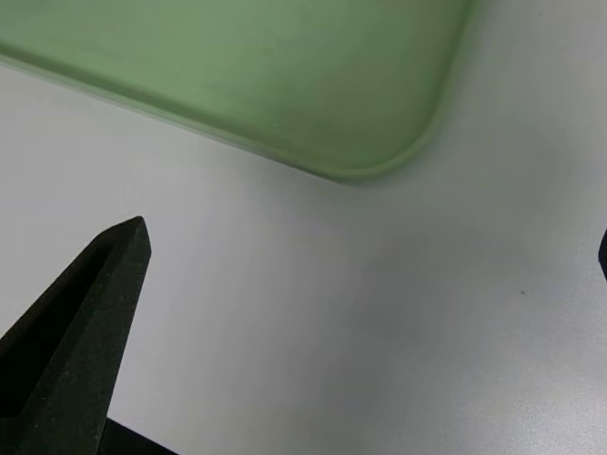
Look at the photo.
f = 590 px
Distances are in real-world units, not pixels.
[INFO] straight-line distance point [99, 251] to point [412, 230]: 13.9 cm.
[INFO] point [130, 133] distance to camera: 26.1 cm.
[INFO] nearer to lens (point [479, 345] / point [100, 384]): Point [100, 384].
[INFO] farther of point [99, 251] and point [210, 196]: Point [210, 196].
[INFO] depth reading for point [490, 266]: 21.3 cm.
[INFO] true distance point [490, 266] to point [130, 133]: 16.0 cm.
